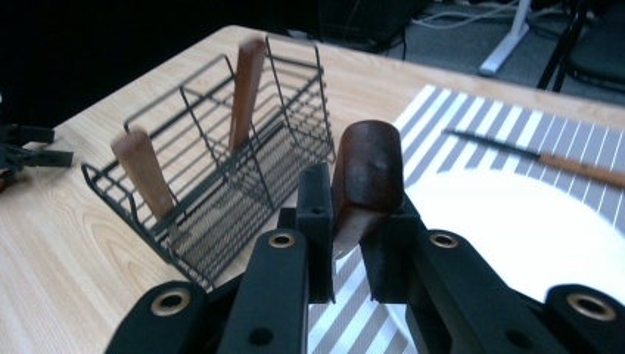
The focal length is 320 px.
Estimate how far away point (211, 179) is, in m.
0.226
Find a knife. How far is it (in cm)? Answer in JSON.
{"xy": [602, 174], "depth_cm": 31.0}
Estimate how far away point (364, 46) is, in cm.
180.3
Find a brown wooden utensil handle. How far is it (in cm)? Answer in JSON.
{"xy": [133, 149], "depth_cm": 14.7}
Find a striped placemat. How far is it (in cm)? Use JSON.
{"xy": [353, 328], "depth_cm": 26.1}
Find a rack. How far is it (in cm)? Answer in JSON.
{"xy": [230, 188], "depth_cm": 38.6}
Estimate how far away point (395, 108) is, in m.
0.442
